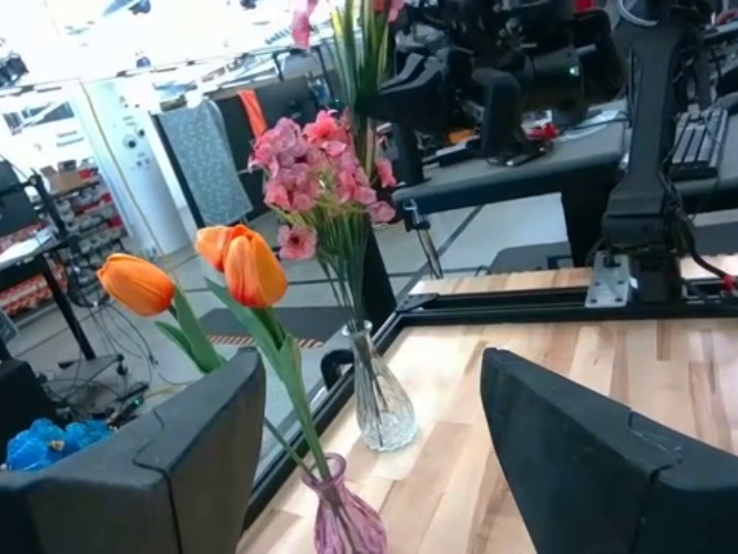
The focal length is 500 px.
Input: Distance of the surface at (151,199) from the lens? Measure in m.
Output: approximately 5.332 m
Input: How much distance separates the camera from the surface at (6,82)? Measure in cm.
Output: approximately 459.7 cm
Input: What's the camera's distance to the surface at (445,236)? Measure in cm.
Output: approximately 376.2 cm
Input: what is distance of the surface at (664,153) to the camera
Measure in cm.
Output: approximately 62.4 cm
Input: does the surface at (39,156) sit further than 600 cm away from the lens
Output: nope
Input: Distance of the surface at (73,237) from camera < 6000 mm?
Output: yep
